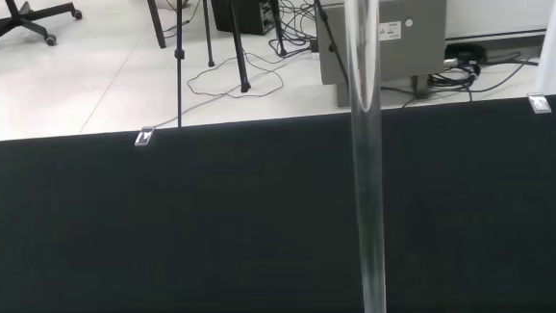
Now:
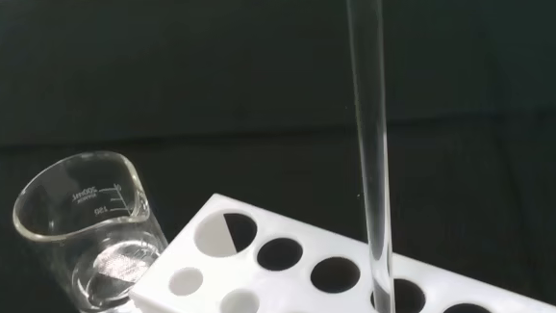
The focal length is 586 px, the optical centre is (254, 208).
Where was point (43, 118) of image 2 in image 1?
[25, 284]
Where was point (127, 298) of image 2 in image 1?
out of view
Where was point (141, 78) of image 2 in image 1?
[120, 245]
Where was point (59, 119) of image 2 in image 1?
[39, 286]
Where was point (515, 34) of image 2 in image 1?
[454, 223]
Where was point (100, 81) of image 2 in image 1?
[81, 246]
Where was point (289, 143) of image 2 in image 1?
out of view
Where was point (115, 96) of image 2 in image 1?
[95, 263]
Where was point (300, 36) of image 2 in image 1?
[266, 209]
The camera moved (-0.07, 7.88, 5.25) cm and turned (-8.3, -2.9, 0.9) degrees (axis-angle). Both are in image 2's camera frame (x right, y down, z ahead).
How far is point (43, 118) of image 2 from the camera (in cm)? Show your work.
In image 1: (25, 284)
Lens distortion: small
Corrected for the turn = (25, 284) rotated by (8.3, 2.9, -0.9) degrees = (61, 201)
Parallax in y = 201 - 118 = 83 px
Pixels from centre = 201 - 208 = -7 px
Depth = (focal length * move down - pixels from centre * move ahead) / parallax = (586 * 7.88 - (-7) * 5.25) / 83 = (4617.68 - (-36.75)) / 83 = 4654.43 / 83 = 56.1 cm
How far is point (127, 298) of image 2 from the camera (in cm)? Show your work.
In image 1: out of view, so can't triangulate
Depth ≈ 33.9 cm
